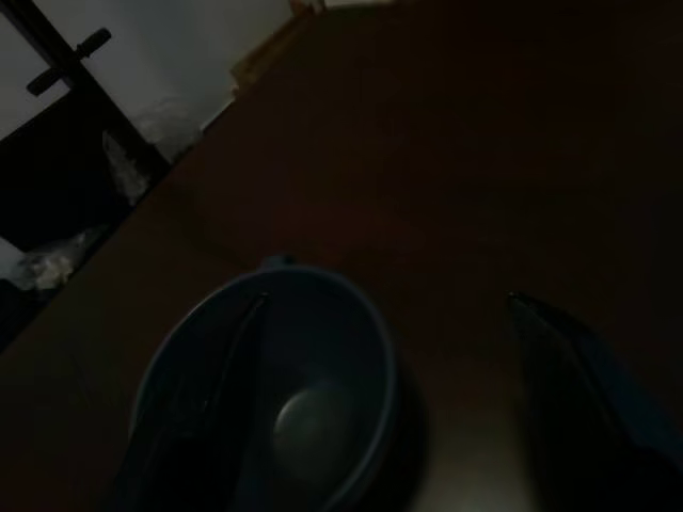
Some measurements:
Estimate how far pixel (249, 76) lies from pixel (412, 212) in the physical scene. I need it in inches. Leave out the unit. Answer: 59.2
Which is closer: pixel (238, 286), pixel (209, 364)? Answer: pixel (209, 364)
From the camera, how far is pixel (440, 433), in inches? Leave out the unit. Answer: 6.6
